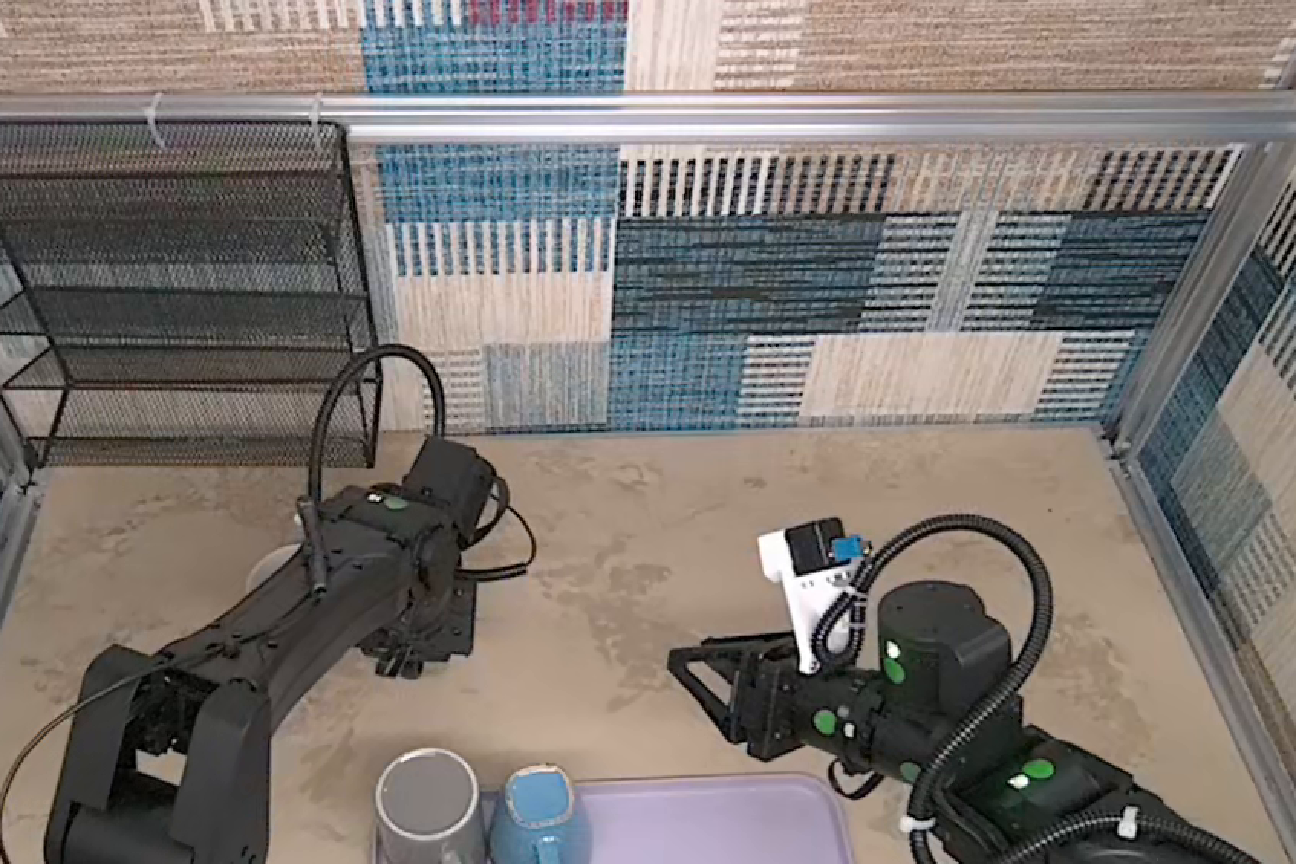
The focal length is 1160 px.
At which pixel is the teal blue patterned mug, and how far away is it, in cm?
(539, 841), 84.8 cm
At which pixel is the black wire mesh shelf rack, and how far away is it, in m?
(140, 292), 1.122 m
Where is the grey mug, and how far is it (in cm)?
(427, 805), 84.6 cm
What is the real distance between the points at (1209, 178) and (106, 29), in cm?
95.7
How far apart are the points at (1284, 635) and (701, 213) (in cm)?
64.2
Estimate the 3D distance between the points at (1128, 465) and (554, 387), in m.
0.629
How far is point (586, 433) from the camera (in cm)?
126.3
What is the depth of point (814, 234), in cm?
109.8
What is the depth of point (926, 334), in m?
1.193
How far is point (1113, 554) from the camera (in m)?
1.147
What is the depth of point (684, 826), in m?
0.953
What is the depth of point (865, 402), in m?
1.259
